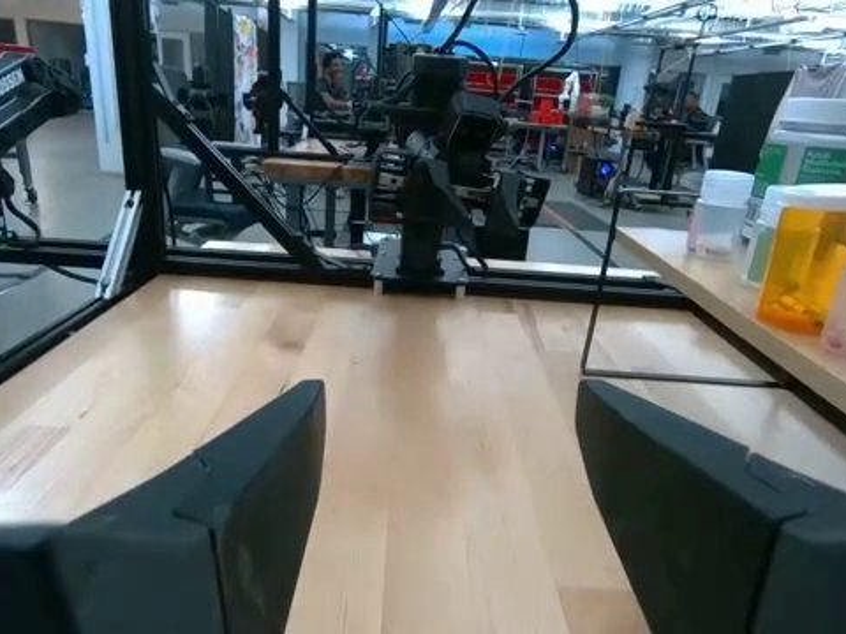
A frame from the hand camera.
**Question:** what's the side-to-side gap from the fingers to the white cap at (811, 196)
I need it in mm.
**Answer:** 181 millimetres right.

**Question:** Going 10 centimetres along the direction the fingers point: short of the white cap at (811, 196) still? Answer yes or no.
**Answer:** Yes.

